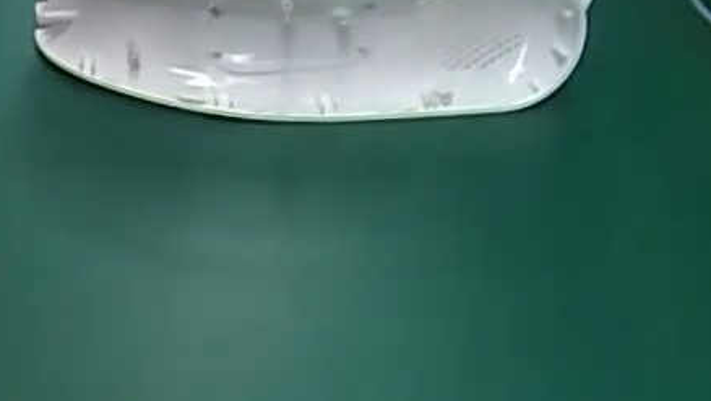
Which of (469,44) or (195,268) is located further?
(195,268)

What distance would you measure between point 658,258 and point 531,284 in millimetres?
61

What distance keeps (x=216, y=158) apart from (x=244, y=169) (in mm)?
11

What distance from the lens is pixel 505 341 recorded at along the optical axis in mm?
459

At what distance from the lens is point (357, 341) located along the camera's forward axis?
0.44 meters

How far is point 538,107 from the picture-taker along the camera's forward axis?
0.36 m

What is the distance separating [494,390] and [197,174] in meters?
0.20

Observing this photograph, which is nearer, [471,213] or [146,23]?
[146,23]

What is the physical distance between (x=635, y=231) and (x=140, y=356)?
0.22 m

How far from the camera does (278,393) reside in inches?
17.65

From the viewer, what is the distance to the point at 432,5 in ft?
1.14

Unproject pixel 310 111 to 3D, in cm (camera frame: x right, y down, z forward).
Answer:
(-1.5, -3.1, 34.6)

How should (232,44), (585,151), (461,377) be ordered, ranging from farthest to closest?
(461,377) > (585,151) > (232,44)

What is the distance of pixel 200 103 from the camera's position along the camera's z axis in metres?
0.34

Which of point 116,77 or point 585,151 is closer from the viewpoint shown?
point 116,77

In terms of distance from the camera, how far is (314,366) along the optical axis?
443 millimetres

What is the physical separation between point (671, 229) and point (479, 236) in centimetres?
9.5

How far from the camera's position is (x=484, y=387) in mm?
470

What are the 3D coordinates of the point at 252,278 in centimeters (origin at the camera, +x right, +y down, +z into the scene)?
(-4.1, 3.1, 40.3)

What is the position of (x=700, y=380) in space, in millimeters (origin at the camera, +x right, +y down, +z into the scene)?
(165, 86, 496)

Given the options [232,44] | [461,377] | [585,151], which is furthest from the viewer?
[461,377]

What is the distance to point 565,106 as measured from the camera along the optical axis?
36.8cm

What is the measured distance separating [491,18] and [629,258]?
0.500 ft
